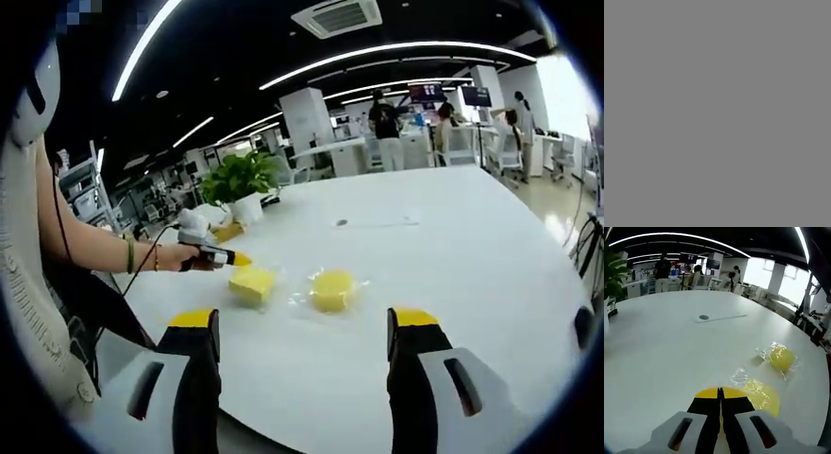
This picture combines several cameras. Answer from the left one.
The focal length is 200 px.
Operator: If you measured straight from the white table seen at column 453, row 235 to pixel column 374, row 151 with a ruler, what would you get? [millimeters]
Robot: 2839mm.
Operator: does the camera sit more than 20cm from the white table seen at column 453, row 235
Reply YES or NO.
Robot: YES.
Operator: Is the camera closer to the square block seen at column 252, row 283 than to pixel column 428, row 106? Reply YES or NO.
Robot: YES.
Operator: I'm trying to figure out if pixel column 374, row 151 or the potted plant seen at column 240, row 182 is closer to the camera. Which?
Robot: The potted plant seen at column 240, row 182.
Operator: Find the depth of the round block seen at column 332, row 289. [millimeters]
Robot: 344mm.
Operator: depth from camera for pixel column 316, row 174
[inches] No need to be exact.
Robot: 174in.
